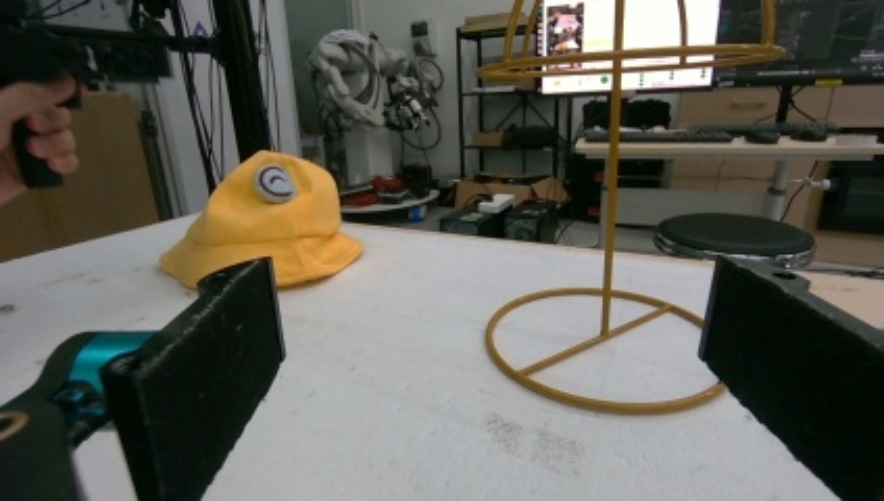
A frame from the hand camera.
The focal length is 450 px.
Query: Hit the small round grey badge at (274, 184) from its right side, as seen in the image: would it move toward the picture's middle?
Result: No.
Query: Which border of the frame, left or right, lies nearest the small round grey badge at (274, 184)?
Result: Left.
